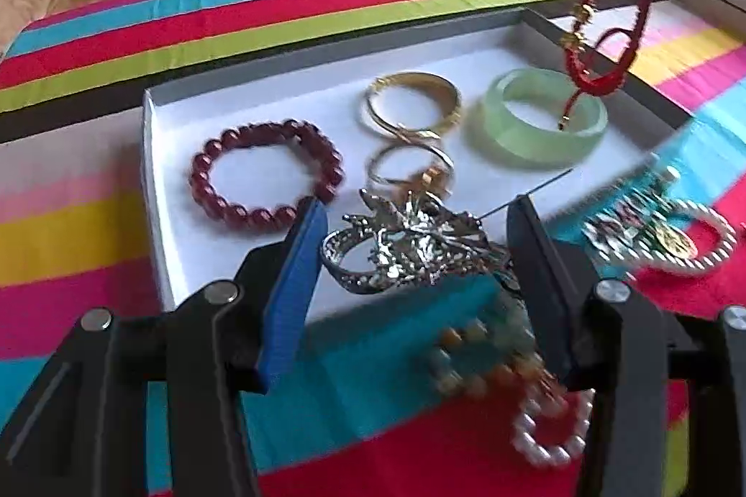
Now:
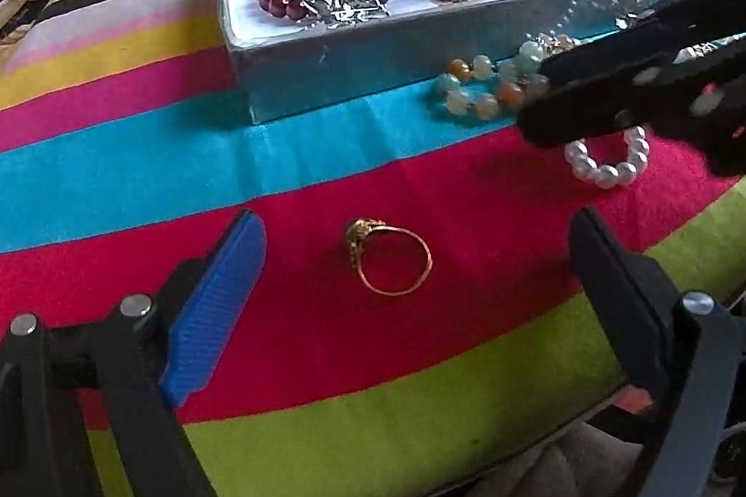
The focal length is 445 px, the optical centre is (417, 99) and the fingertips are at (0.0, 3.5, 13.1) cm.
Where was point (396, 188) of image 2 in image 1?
[363, 472]
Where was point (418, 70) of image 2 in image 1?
[374, 326]
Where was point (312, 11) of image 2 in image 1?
[251, 223]
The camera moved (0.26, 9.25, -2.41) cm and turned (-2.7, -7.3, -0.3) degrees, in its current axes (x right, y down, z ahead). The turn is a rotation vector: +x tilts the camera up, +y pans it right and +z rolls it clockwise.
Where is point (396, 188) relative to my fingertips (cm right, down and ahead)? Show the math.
Same point in image 1: (363, 472)
Lens distortion: too large to triangulate
Estimated depth ≈ 14.2 cm
Right of the camera = (x − centre x) × depth ÷ focal length = (396 − 417) × 14.2 ÷ 445 = -0.7 cm
Down from the camera = (y − centre y) × depth ÷ focal length = (188 − 99) × 14.2 ÷ 445 = 2.8 cm
From the fingertips = (right, down, depth) − fingertips = (-0.7, 2.8, 14.2) − (0.0, 3.5, 13.1) = (-0.7, -0.7, 1.1) cm
Would the fingertips close on that exact spot? maybe
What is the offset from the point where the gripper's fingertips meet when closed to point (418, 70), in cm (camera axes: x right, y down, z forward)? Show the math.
Same point in image 1: (374, 326)
Lens distortion: too large to triangulate
Estimated depth ≈ 18.5 cm
Right of the camera = (x − centre x) × depth ÷ focal length = (418 − 417) × 18.5 ÷ 445 = 0.0 cm
Down from the camera = (y − centre y) × depth ÷ focal length = (70 − 99) × 18.5 ÷ 445 = -1.2 cm
From the fingertips = (right, down, depth) − fingertips = (0.0, -1.2, 18.5) − (0.0, 3.5, 13.1) = (0.0, -4.7, 5.4) cm
Would the fingertips close on that exact spot? no
